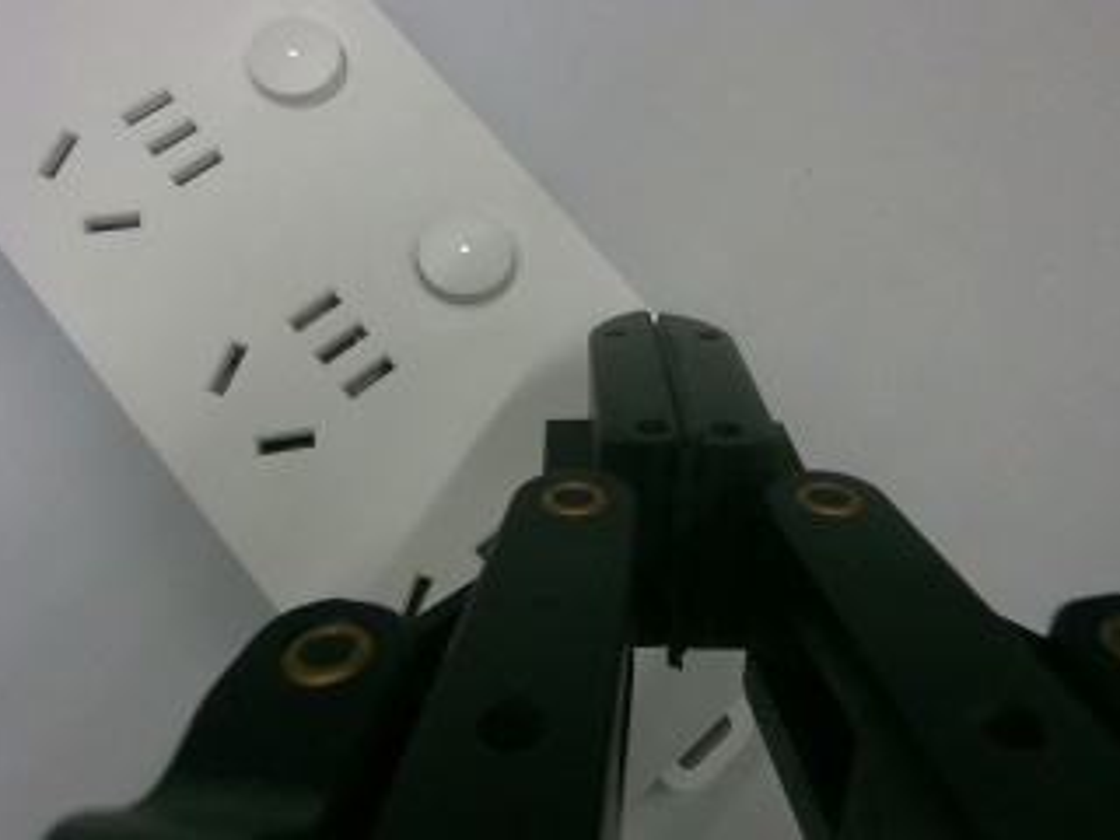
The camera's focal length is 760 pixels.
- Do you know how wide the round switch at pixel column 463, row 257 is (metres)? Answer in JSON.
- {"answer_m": 0.014}
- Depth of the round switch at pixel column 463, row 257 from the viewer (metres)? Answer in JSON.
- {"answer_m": 0.113}
